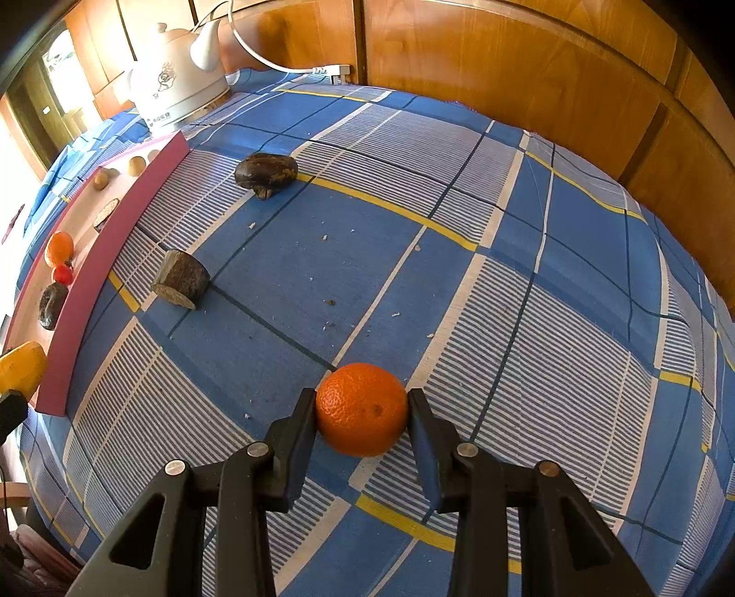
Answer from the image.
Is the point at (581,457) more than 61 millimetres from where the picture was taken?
yes
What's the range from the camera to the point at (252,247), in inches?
6.8 inches
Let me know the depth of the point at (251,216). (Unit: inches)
7.3 inches
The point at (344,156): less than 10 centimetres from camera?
no
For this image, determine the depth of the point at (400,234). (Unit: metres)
0.172 metres
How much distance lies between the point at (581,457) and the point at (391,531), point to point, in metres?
0.114 metres
